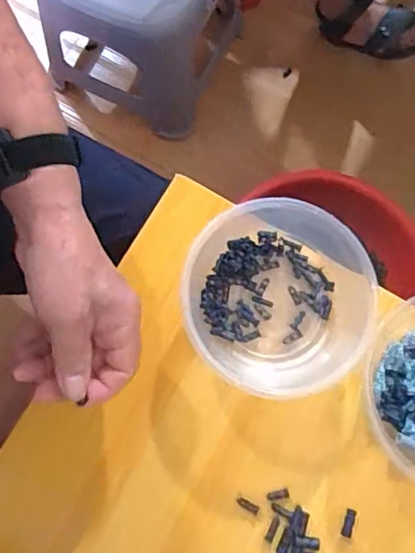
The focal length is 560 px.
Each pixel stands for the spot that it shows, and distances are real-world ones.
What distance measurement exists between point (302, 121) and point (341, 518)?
79.7cm

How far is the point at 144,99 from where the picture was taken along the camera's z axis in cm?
99.0

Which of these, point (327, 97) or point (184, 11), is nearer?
point (184, 11)

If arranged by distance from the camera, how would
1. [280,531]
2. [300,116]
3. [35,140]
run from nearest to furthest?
[35,140] < [280,531] < [300,116]

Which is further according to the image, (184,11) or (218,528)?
(184,11)

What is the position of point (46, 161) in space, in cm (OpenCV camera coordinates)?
(-10.8, -7.8, 36.6)

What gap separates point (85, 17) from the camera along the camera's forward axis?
78.6cm

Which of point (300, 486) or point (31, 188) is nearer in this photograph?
point (31, 188)

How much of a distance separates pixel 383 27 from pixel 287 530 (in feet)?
2.838

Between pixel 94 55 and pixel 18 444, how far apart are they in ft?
2.799

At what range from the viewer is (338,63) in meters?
1.109

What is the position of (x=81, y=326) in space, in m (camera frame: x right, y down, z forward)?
(-0.081, 0.030, 0.371)

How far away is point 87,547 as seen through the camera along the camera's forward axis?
0.459 metres

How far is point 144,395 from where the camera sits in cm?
47.2

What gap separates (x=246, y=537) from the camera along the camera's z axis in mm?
455

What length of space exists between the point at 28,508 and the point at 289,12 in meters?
1.048

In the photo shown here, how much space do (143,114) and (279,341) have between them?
676mm

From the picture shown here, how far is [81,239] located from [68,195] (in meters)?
0.031

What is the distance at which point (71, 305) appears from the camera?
368 mm

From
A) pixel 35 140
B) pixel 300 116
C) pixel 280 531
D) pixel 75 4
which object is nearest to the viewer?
pixel 35 140

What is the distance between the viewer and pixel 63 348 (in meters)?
0.373

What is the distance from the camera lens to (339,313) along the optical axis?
47.4cm

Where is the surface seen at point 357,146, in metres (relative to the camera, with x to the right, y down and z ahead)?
(0.295, -0.257, 1.066)
